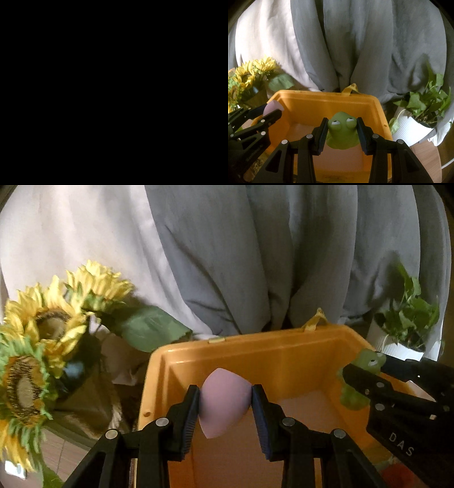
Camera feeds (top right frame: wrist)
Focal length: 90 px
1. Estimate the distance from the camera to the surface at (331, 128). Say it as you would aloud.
Ninety-eight millimetres.
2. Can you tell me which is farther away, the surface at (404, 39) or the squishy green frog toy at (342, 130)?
The surface at (404, 39).
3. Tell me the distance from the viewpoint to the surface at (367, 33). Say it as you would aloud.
One hundred fifty-one millimetres.
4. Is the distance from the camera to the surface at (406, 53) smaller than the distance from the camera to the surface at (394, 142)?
No.
